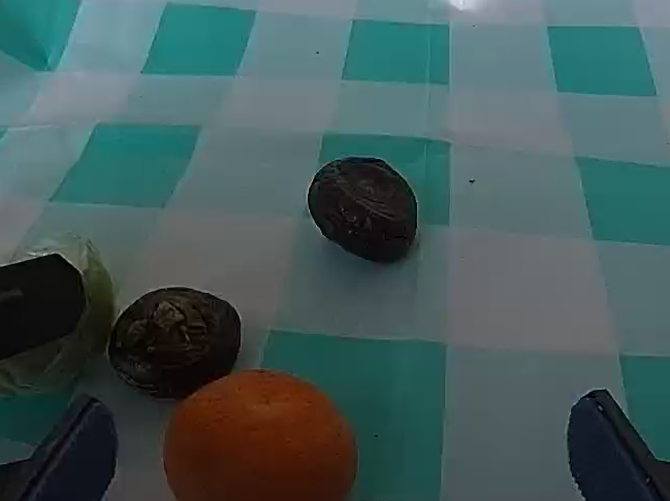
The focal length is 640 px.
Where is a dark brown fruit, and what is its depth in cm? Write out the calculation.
Pixel: (177, 339)
Endpoints: (113, 325), (236, 359)
Apparent size = √((236 − 113)² + (359 − 325)²) = 128 px
Real size ≈ 3.8 cm
Distance = focal length × real size / apparent size = 640 × 3.8 / 128 = 19.0 cm
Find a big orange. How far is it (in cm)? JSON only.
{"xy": [257, 451], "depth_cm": 13.0}
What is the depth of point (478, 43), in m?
0.340
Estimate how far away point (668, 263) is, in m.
0.222
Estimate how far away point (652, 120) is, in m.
0.293
